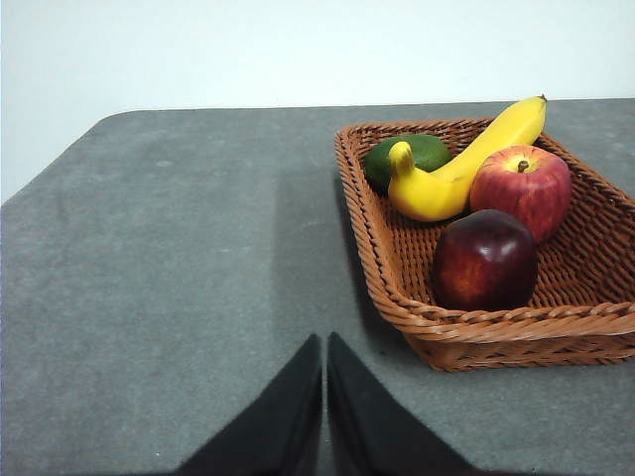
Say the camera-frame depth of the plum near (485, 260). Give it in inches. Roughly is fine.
The camera is 10 in from the plum near (485, 260).
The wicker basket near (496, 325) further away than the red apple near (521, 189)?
no
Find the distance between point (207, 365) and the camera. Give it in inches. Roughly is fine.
Somewhere near 11 in.
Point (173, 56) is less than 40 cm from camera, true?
no
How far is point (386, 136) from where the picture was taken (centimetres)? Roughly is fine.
Approximately 44 cm.
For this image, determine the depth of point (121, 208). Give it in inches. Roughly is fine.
17 in, roughly.
